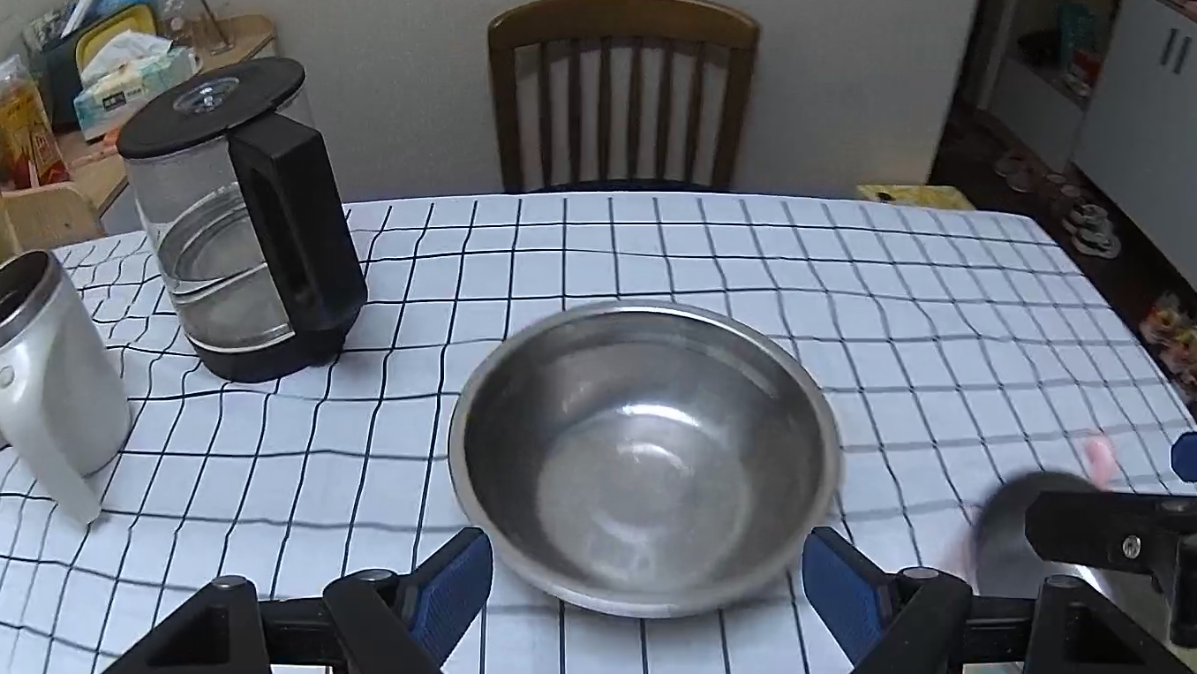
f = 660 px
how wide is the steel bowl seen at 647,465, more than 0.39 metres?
No.
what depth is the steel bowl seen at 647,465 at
About 0.363 metres.
